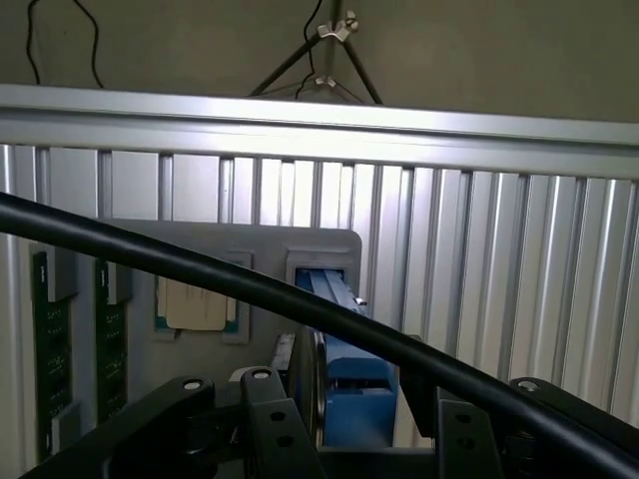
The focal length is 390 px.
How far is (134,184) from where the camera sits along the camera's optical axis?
25.4 cm

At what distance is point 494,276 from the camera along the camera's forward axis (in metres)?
0.270

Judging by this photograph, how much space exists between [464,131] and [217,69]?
3.204 ft

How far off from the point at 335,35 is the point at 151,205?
1.894 ft

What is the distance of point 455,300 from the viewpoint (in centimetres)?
27.1

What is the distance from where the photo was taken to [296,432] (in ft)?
0.253

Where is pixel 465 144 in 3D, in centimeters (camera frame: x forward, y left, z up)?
(26.2, -9.8, 6.7)

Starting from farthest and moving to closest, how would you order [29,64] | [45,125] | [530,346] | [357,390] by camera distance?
1. [29,64]
2. [530,346]
3. [45,125]
4. [357,390]

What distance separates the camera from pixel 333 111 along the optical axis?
25.5cm

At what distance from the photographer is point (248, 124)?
25.5cm

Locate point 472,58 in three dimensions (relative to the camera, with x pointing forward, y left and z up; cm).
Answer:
(110.3, -43.5, 52.5)

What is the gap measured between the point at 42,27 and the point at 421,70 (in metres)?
1.027

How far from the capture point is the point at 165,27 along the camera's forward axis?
1054mm

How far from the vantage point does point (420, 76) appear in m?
1.097

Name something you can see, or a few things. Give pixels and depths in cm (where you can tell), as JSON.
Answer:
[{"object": "black cable", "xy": [399, 352]}, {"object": "grey holder", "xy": [118, 285], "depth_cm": 23.3}, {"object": "disk", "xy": [319, 389], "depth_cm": 10.4}]

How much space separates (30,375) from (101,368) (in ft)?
0.255

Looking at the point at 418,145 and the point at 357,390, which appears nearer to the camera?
the point at 357,390

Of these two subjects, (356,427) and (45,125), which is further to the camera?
(45,125)
